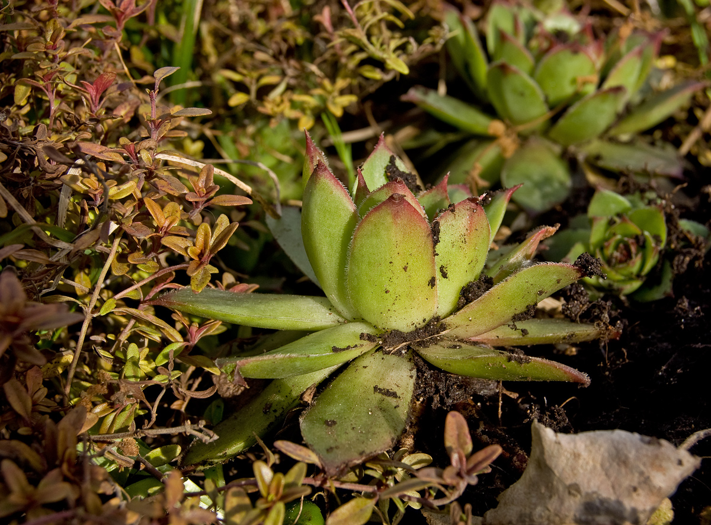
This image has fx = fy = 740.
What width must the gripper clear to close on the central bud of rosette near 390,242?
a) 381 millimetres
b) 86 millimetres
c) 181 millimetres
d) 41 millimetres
d) 41 millimetres
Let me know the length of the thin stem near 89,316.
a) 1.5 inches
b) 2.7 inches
a) 1.5 inches
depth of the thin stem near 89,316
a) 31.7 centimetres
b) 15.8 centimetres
b) 15.8 centimetres
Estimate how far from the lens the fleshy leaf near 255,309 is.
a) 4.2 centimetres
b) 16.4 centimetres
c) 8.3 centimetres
b) 16.4 centimetres
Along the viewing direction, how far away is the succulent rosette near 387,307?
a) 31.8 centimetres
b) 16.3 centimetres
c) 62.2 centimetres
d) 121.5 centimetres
b) 16.3 centimetres
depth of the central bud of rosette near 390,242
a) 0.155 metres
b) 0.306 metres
a) 0.155 metres
